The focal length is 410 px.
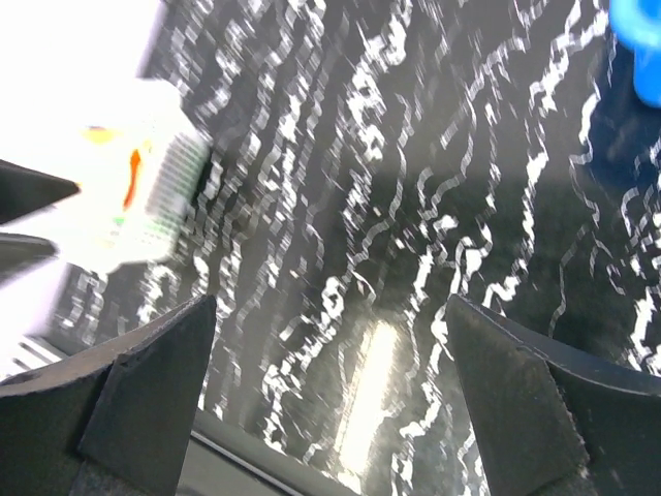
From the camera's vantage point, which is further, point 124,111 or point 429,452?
point 124,111

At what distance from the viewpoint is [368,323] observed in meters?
0.439

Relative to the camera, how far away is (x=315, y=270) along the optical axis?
1.595ft

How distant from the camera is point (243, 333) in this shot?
1.680 feet

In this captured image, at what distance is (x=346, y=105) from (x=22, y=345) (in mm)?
710

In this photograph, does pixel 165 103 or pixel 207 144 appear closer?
pixel 165 103

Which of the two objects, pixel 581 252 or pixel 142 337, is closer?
pixel 142 337

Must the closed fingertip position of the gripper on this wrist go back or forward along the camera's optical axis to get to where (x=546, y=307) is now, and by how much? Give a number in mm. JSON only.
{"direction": "forward", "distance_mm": 217}

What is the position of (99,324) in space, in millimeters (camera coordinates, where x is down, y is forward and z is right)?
(117, 645, -378)

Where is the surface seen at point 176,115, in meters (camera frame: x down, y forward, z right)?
(-0.180, 0.527, -0.208)

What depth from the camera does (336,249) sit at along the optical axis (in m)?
0.480

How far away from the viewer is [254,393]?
0.483 meters

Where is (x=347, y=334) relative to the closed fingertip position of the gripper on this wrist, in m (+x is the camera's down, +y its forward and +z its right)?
(0.071, 0.298, 0.016)

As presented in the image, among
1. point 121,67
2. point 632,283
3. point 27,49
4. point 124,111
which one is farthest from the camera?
point 121,67

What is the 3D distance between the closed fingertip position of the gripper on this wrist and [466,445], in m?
0.296

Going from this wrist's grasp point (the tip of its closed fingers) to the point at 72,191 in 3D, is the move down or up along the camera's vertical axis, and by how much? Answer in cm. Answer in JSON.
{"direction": "up", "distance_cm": 7.1}

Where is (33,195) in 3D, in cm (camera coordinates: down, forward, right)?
(-4.6, 32.7, -24.7)

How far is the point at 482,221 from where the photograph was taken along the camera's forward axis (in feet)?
1.347

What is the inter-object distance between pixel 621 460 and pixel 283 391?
0.437 meters

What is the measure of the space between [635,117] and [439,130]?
0.599ft

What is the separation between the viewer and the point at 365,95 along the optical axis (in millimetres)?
516

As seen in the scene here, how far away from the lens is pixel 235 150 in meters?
0.599

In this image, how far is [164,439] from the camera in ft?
0.347

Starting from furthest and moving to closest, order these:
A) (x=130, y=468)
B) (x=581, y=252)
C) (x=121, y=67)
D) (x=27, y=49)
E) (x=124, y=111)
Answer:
(x=121, y=67)
(x=27, y=49)
(x=124, y=111)
(x=581, y=252)
(x=130, y=468)

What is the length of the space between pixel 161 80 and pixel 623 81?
707 millimetres

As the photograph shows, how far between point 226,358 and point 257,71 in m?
0.427

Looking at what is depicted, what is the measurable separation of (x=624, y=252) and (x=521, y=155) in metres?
0.132
